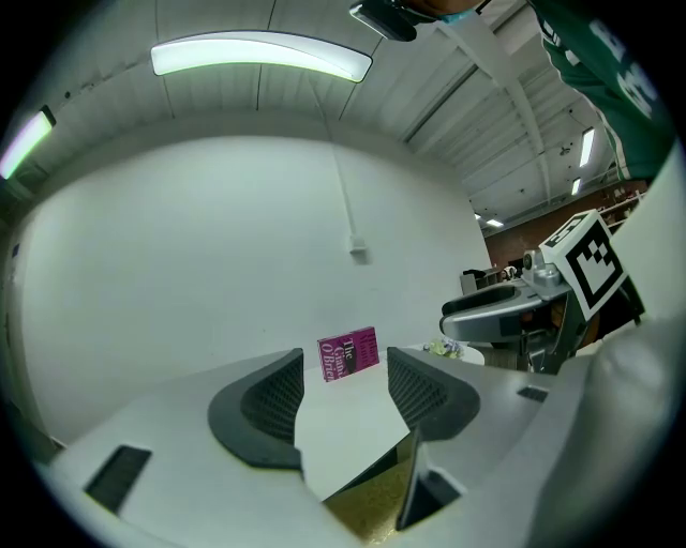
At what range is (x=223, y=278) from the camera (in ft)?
1.93

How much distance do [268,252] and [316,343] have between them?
0.47m

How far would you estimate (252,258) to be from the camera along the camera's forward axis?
65.6cm

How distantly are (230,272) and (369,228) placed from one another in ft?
2.49

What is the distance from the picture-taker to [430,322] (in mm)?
971

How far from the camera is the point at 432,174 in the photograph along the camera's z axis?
4.759 feet

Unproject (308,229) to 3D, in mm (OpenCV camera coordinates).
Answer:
(-180, -211, 789)

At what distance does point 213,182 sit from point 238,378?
0.99 m

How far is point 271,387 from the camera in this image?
7.4 cm

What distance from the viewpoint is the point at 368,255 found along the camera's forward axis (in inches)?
35.11

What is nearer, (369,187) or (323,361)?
(323,361)

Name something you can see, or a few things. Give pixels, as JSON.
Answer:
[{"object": "gold seat", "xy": [375, 512]}]

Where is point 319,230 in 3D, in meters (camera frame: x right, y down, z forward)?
(-0.124, -0.210, 0.813)

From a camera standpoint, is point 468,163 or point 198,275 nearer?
point 198,275

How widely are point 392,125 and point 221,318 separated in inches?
78.26

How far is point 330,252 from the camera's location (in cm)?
80.9

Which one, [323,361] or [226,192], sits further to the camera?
[226,192]

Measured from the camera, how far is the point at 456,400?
51mm
